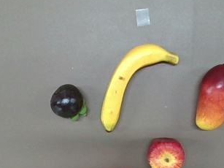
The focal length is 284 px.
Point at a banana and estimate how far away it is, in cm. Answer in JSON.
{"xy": [125, 82], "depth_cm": 51.3}
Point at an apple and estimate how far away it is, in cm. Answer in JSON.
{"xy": [166, 156], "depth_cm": 50.3}
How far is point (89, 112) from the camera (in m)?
0.560
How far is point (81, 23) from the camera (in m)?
0.531
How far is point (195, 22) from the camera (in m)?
0.516
